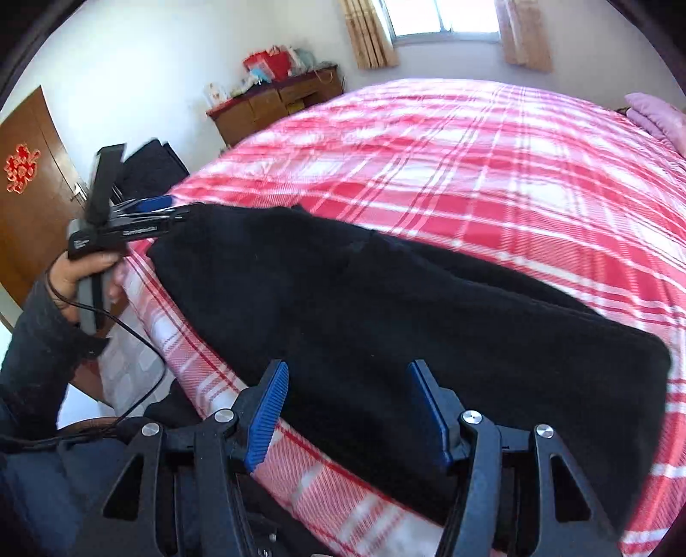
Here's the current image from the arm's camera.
Prompt: What depth would a depth sensor at the camera report for point [514, 326], in inches? A rough figure will do.
Response: 5 in

Prompt: Tell me the distance between point [200, 282] and point [155, 144]. Give it in inches. A rough figure will do.
Response: 82 in

Prompt: Is a red plaid bedspread visible?
Response: Yes

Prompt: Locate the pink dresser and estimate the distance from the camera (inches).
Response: Not in this picture

Prompt: How much distance separates the camera from the wooden dresser, in inches? A rough figure will do.
Response: 62 in

